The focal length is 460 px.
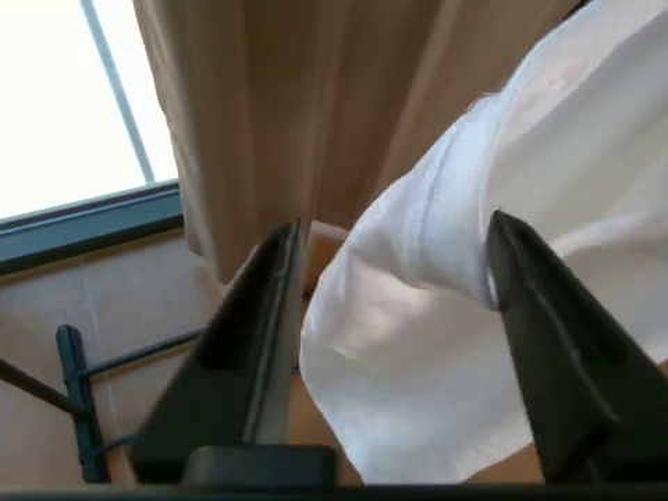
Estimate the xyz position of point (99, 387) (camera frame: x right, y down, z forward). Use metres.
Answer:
(-0.508, 0.298, 1.010)

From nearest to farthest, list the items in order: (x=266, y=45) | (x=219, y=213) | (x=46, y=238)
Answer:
(x=266, y=45)
(x=219, y=213)
(x=46, y=238)

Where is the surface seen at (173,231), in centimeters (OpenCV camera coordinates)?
(-42.5, -5.0, 123.0)

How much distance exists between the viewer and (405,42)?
66.5cm

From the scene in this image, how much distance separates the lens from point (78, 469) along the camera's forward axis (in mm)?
936

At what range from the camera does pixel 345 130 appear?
0.83m

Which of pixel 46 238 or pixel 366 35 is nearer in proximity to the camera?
pixel 366 35

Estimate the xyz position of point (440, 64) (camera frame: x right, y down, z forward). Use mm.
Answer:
(170, -296, 709)

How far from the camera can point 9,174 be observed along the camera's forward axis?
993 millimetres

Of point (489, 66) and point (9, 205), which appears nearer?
point (489, 66)

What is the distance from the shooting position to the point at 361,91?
2.445 ft

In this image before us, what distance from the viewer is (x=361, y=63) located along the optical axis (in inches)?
27.42

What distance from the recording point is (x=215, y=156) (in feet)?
2.48

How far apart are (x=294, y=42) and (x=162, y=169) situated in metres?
0.64

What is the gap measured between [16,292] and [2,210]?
0.19 meters

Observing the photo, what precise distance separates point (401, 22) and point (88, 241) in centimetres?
90.8

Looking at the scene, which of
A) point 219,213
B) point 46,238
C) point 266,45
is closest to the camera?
point 266,45

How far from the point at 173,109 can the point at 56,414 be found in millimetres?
733

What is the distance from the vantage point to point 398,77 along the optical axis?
0.72 meters

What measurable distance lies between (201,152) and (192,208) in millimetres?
202

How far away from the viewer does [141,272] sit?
1.16 m

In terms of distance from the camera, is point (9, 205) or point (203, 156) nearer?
point (203, 156)
